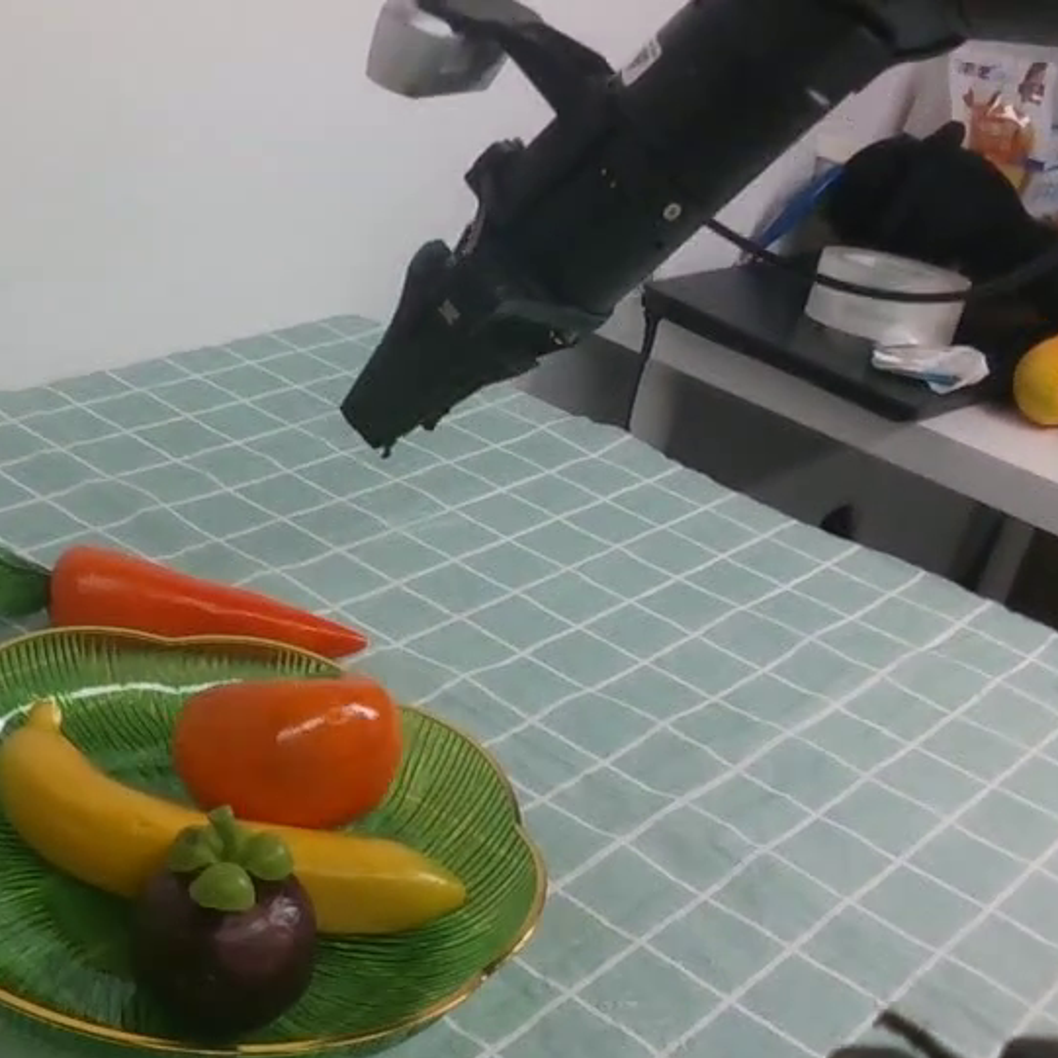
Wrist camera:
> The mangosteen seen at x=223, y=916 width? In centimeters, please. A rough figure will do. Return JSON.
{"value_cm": 6}
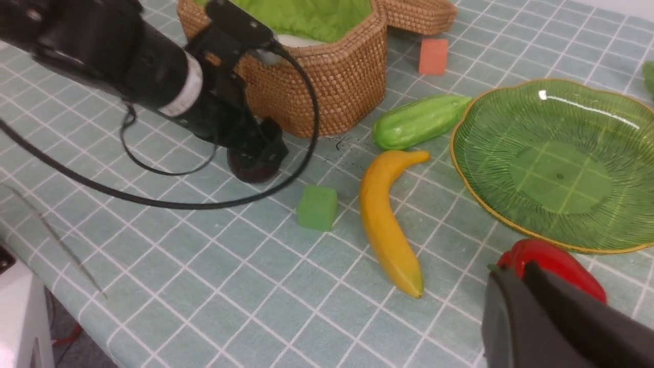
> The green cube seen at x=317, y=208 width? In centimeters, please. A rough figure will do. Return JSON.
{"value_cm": 4}
